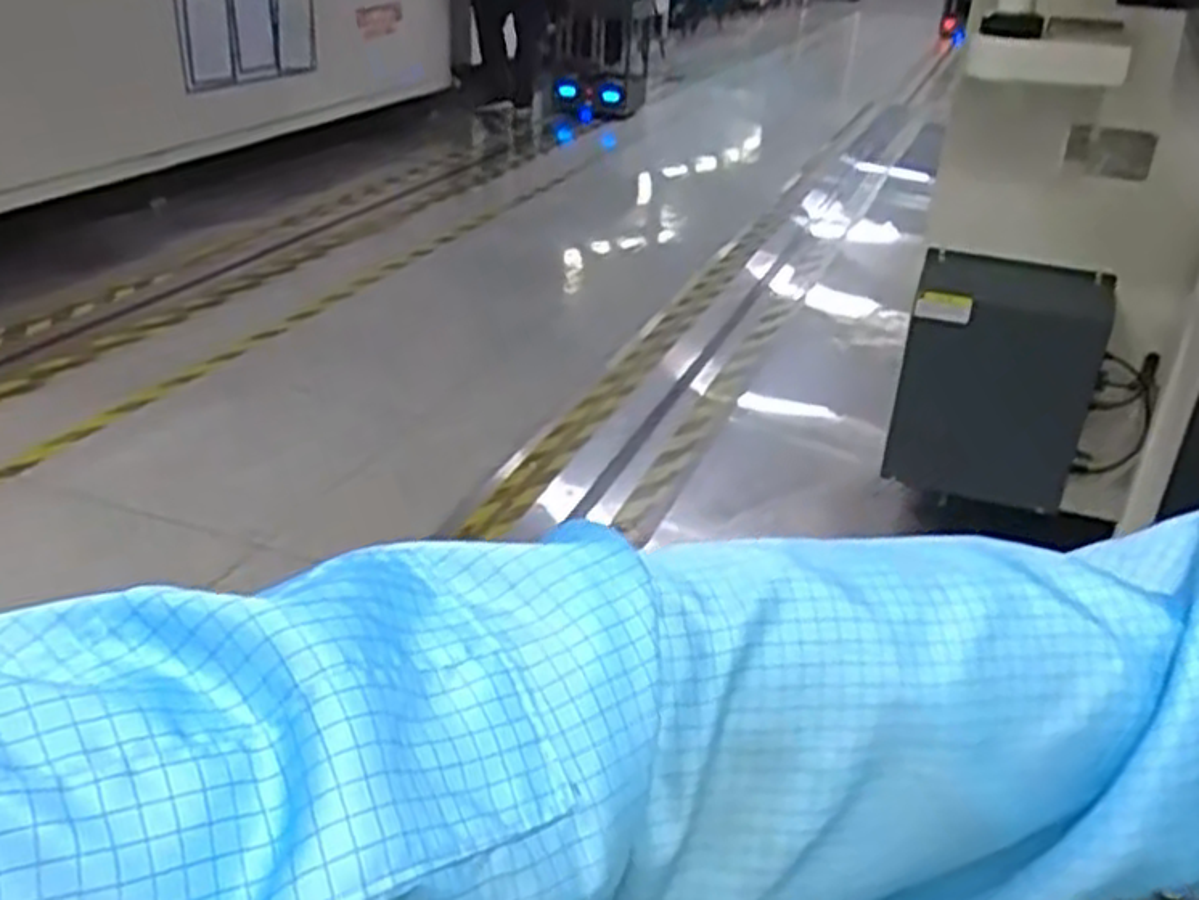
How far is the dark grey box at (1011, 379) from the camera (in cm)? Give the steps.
Edges: (1023, 261), (976, 499)
Physical span ≈ 41.1 cm
Span in the image = √((1023 − 976)² + (499 − 261)²) = 243 px
Focal length ≈ 1050 px
Distance = focal length × physical span / span in the image = 1050 × 41.1 / 243 = 177.6 cm
